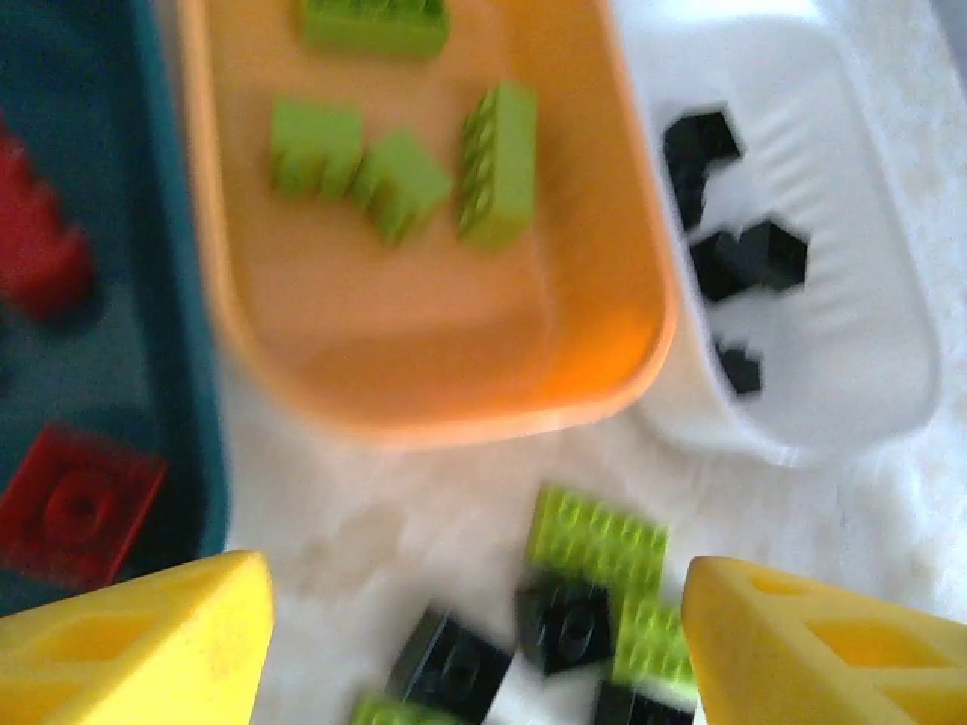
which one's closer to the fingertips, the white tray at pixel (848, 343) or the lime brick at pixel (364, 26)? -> The lime brick
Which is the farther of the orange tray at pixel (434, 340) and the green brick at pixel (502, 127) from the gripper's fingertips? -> The green brick
